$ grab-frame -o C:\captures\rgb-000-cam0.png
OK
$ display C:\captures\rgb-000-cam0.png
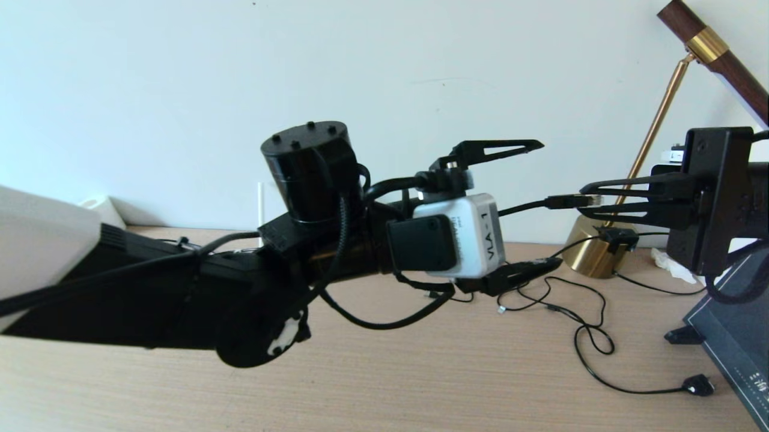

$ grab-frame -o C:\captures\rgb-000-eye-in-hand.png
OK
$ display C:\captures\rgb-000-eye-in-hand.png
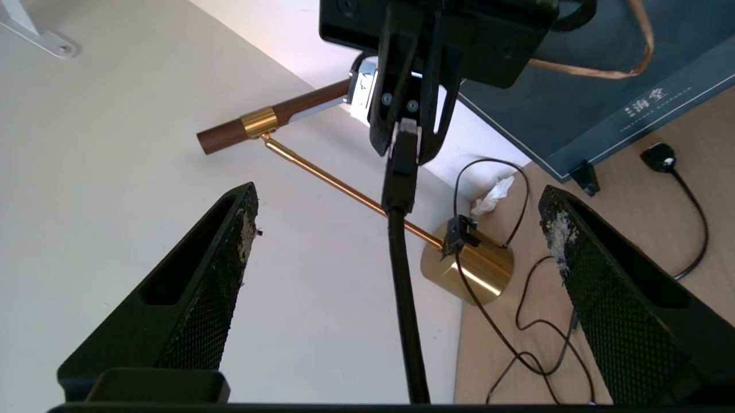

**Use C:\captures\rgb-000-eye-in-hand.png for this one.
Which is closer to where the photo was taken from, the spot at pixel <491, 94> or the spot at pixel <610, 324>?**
The spot at pixel <610, 324>.

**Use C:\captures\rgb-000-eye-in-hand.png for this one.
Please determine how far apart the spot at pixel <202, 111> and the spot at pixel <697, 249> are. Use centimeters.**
68.6 cm.

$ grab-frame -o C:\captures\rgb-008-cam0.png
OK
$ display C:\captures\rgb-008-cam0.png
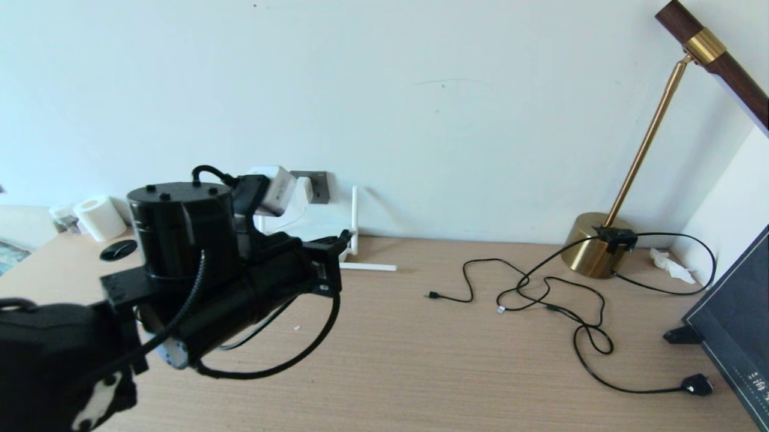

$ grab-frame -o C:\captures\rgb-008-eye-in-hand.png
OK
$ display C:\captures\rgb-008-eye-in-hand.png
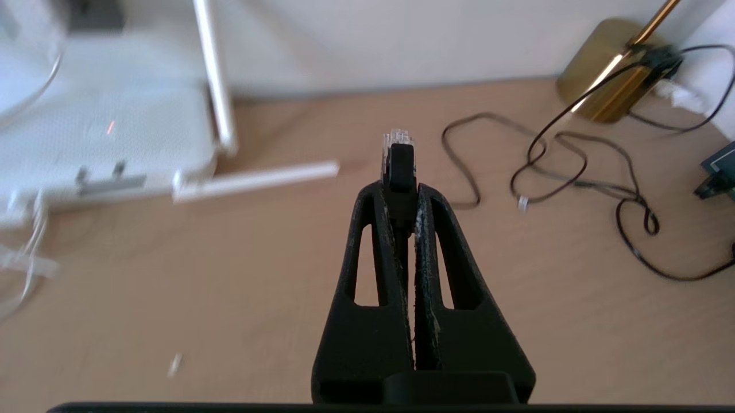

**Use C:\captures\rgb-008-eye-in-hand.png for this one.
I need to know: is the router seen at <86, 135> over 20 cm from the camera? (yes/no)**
Yes.

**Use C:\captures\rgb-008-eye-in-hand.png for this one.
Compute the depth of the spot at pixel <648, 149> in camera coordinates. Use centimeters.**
58.6 cm.

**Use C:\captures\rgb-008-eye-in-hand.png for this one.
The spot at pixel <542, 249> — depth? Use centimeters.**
44.8 cm.

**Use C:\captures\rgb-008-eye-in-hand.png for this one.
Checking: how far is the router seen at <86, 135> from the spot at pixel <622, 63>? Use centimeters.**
66.4 cm.

